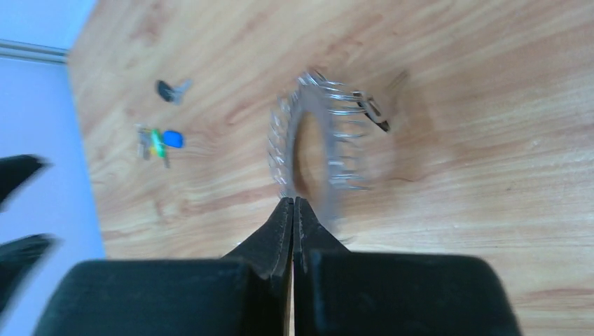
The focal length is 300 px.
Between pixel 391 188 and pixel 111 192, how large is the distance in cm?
60.9

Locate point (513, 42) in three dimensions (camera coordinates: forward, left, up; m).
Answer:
(0.180, -0.133, 0.075)

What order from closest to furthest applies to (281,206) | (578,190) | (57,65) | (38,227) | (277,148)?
(281,206)
(578,190)
(277,148)
(38,227)
(57,65)

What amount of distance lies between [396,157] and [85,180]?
786 millimetres

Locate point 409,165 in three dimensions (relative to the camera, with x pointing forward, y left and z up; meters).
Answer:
(0.228, -0.088, 0.001)

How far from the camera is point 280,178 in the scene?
12.40 inches

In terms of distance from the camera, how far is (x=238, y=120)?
349 millimetres

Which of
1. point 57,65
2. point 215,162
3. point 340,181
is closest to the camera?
point 340,181

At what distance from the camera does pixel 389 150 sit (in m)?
0.237

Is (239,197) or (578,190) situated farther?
(239,197)

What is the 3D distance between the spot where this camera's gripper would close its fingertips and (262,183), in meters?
0.188

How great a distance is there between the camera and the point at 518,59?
0.588ft

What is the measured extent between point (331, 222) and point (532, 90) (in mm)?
177

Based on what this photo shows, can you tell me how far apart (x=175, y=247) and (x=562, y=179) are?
1.575 ft

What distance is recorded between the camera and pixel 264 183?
0.333 metres

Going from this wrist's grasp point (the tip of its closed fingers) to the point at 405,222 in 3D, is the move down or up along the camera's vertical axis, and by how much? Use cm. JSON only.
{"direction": "down", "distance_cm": 2.7}

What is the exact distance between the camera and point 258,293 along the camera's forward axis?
0.151 feet

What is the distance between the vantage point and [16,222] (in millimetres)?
640

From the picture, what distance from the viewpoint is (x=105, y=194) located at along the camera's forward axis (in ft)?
2.160

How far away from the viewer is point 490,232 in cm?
19.9

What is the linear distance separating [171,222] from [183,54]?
25.6cm

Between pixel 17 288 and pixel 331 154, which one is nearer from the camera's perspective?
pixel 17 288

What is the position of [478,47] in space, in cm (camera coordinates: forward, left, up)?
(19.1, -11.8, 7.7)

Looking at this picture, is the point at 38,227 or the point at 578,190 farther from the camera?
the point at 38,227

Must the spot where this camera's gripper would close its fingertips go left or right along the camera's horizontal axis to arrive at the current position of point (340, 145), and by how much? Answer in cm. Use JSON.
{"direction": "right", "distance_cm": 4.6}

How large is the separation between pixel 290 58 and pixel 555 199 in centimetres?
23.1

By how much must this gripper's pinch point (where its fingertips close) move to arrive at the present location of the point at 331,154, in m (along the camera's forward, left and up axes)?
(0.119, -0.040, 0.029)
